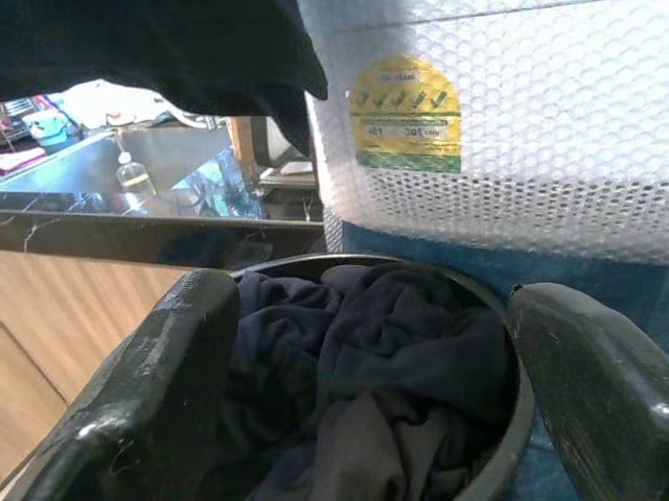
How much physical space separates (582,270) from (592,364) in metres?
0.294

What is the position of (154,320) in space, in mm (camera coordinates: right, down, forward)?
(-31, 12, 71)

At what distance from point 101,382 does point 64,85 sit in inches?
8.33

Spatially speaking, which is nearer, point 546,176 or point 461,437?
point 461,437

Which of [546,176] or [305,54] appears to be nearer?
[305,54]

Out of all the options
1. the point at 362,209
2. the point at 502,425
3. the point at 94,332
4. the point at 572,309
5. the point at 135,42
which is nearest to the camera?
the point at 572,309

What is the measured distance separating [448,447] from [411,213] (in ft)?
0.632

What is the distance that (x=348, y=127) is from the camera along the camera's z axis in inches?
12.96

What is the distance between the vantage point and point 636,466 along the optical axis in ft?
0.197

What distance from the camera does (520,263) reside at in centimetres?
33.9

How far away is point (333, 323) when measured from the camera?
0.944 feet

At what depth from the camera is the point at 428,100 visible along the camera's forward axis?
28.7 cm

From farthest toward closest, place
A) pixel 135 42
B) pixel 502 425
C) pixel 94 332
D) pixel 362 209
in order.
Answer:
pixel 94 332 → pixel 362 209 → pixel 502 425 → pixel 135 42

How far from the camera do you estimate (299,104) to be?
0.223m

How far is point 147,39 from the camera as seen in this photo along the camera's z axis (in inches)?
7.22

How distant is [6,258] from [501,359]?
98.3 centimetres

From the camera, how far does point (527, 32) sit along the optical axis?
0.241 m

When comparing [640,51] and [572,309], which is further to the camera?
[640,51]

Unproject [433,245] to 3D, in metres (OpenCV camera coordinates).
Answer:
(0.081, -0.003, 0.362)

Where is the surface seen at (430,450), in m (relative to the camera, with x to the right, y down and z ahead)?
(0.043, 0.093, 0.196)

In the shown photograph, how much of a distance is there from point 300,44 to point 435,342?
0.567ft

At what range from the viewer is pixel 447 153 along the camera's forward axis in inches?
11.99

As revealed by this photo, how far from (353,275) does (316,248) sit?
0.212 m
